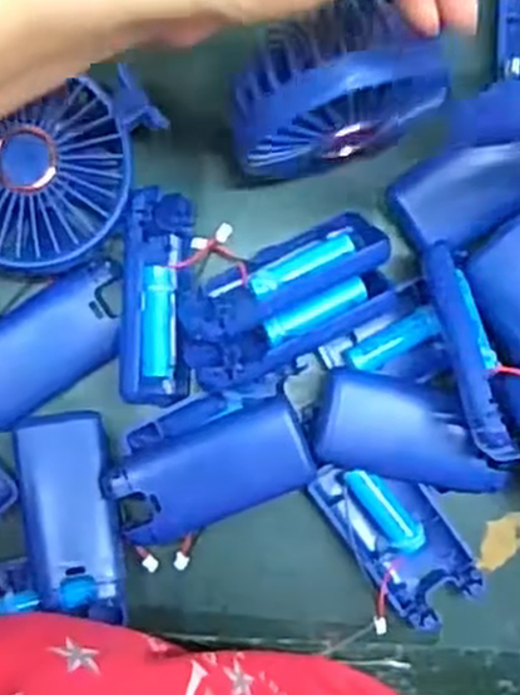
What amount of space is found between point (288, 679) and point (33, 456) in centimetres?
15.7

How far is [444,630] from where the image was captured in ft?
1.427

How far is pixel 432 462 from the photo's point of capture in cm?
41.3

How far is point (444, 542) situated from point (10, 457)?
211 mm

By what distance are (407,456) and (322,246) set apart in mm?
102

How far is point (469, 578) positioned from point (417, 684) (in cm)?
6.0

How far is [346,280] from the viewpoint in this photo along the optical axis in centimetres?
41.1

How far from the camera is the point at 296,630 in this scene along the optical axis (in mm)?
429

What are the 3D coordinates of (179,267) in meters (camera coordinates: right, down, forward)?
(-0.037, -0.036, 0.425)

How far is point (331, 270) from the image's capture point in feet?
1.342

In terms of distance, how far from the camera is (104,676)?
0.997ft

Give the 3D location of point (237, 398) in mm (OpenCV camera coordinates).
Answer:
(-11, 24, 422)

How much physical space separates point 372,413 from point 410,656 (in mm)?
126

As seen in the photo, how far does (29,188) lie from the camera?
389 mm

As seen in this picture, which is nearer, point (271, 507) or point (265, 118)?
point (265, 118)

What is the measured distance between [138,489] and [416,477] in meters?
0.128

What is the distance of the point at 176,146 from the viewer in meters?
0.439

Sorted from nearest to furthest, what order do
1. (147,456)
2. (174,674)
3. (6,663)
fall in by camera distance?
(6,663)
(174,674)
(147,456)

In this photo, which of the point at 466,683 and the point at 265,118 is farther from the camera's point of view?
the point at 466,683

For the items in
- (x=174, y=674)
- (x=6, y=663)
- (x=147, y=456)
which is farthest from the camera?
(x=147, y=456)

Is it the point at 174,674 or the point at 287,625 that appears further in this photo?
the point at 287,625

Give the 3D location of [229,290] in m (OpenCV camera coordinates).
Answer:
(-0.014, -0.025, 0.422)

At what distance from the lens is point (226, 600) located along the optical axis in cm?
42.6
